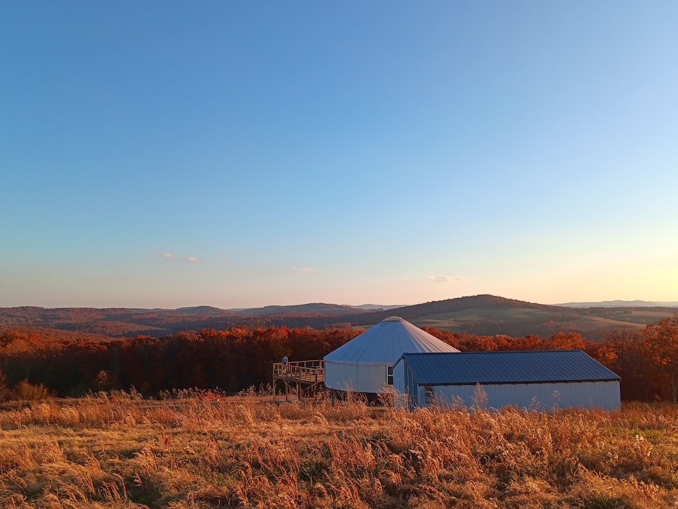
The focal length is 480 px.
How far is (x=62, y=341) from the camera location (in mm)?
54411

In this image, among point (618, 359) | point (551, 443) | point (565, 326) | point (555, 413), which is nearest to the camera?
point (551, 443)

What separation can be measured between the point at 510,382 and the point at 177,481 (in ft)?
48.0

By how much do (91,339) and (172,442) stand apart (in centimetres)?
5608

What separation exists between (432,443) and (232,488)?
88.9 inches

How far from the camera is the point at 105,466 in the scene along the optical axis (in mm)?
5818

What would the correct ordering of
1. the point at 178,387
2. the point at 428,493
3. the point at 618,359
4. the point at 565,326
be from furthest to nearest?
the point at 565,326 > the point at 178,387 > the point at 618,359 > the point at 428,493

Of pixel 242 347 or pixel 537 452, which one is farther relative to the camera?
pixel 242 347

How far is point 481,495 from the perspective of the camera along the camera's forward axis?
4.63 m

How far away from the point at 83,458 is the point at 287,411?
405 cm

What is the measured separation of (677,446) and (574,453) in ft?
7.14

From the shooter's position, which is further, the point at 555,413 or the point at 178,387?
the point at 178,387

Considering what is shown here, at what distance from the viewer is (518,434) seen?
617cm

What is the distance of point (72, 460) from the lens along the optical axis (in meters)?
6.19

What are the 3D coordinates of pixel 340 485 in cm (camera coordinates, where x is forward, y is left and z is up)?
(492, -1, -236)

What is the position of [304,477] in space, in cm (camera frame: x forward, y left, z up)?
(534, 38, -247)

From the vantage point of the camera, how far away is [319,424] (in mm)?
7878

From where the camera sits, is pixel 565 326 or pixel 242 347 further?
pixel 565 326

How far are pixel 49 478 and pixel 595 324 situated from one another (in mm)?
87804

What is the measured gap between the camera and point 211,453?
586 centimetres

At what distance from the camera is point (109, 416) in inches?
360

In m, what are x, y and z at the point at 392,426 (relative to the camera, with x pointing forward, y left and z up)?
(6.67, -0.73, -2.39)

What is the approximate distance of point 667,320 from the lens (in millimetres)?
30328
